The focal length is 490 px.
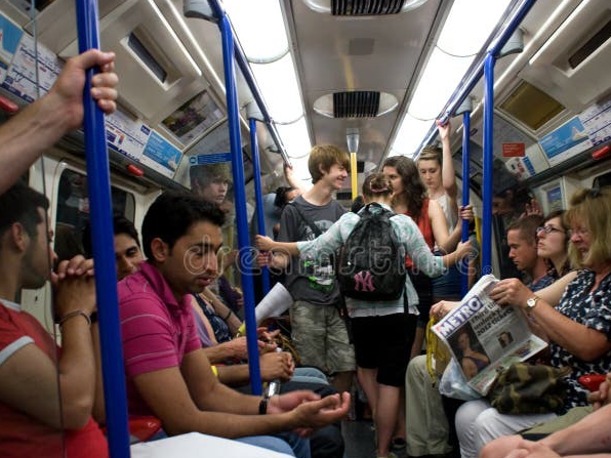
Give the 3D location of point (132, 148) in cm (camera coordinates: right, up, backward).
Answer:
(-120, 56, -354)

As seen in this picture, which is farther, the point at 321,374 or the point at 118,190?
the point at 118,190

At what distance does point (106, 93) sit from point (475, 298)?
1.54 m

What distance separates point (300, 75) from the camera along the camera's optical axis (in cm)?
452

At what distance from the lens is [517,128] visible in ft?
15.0

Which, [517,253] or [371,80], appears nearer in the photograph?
[517,253]

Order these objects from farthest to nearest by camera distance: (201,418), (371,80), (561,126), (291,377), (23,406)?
(371,80), (561,126), (291,377), (201,418), (23,406)

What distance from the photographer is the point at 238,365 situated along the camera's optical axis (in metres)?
2.58

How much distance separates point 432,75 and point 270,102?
1.54 meters

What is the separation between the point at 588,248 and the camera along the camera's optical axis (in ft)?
7.08

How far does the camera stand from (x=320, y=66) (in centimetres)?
438

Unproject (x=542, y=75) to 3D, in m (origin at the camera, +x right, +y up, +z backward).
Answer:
(1.83, 1.18, -3.69)

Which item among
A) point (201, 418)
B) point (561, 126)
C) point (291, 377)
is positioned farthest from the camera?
point (561, 126)

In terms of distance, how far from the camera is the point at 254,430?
1676 millimetres

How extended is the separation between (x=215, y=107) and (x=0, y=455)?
3.69m

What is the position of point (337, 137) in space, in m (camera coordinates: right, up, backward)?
(0.43, 1.19, -6.42)

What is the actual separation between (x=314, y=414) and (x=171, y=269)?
2.51 ft

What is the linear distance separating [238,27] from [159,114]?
90cm

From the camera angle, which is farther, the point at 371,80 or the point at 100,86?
the point at 371,80

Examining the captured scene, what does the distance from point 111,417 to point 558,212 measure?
9.44 feet

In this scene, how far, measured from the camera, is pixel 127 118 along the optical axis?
349 centimetres

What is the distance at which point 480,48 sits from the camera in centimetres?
373

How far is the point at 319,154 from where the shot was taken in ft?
11.8
